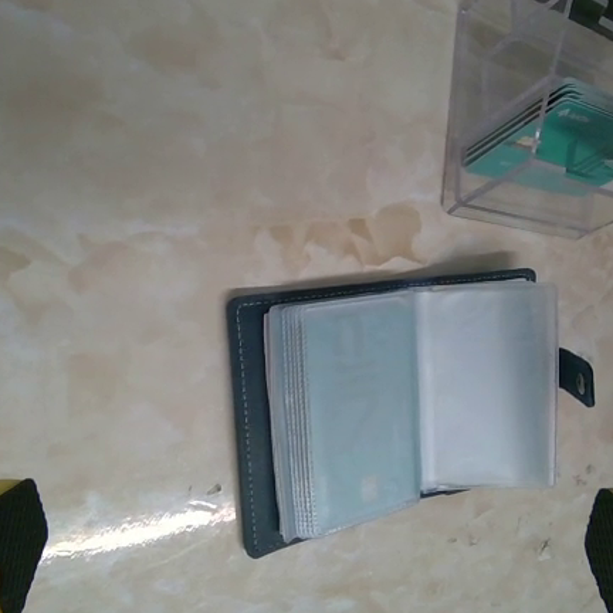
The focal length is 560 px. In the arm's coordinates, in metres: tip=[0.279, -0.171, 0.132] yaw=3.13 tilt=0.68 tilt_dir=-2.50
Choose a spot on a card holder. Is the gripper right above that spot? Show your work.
Card holder: pixel (395, 403)
Going straight down, the gripper lands at: (131, 388)
Gap right in the image ≈ 0.107 m
Gap up in the image ≈ -0.016 m
Image right, in the arm's axes = (cos(yaw), sin(yaw)) = (cos(3.13), sin(3.13)) = (-1.000, 0.012)
Image up, in the arm's axes = (-sin(yaw), cos(yaw)) = (-0.012, -1.000)
Move = gap right · image right + gap up · image up = 0.107 · (-1.000, 0.012) + (-0.016) · (-0.012, -1.000) = (-0.107, 0.017) m
Goal = tip + move = (0.279, -0.171) + (-0.107, 0.017) = (0.172, -0.154) m
Length of the move = √((-0.107)² + 0.017²) = 0.108 m
Lined up (within 0.02 m)? 0.108 ≥ 0.02, so no
